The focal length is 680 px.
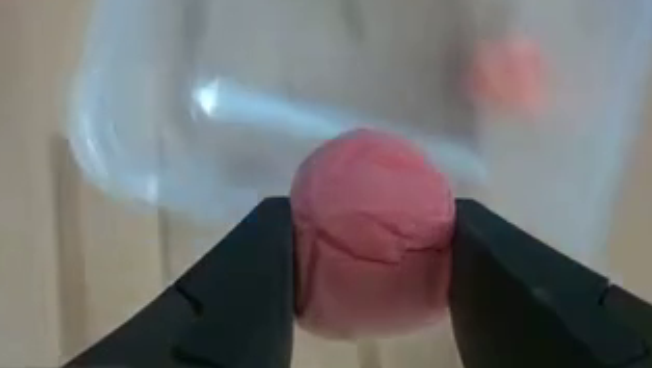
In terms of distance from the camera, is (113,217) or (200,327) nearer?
(200,327)

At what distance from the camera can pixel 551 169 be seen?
0.280m

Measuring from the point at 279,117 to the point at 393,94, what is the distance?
0.047 meters

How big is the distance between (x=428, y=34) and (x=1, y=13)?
0.173 m

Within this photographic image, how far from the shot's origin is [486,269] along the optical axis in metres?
0.088

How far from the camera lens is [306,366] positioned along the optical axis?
28.7cm

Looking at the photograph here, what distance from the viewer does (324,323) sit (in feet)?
0.331

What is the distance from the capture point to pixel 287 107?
0.274 metres

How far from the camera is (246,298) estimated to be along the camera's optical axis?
7.3 cm

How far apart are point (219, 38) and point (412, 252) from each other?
0.632 ft

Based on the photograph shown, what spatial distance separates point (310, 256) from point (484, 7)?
202 millimetres

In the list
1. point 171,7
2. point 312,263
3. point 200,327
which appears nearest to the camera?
point 200,327

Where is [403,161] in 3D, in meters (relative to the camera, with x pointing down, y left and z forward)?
(-0.004, -0.012, 0.104)

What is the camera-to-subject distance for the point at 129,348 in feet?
0.206

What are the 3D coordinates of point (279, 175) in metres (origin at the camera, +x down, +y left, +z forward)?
(-0.004, 0.019, 0.277)

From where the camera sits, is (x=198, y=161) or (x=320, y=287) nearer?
(x=320, y=287)

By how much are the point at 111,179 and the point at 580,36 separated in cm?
19.2

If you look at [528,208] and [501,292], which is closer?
[501,292]

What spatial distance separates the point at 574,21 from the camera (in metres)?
0.272

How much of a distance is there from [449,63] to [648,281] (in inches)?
4.83

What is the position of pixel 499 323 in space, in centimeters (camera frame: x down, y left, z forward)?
(1.7, -2.1, 8.5)

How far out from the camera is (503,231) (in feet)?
0.308

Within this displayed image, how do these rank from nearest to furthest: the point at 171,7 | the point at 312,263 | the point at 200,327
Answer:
the point at 200,327 < the point at 312,263 < the point at 171,7
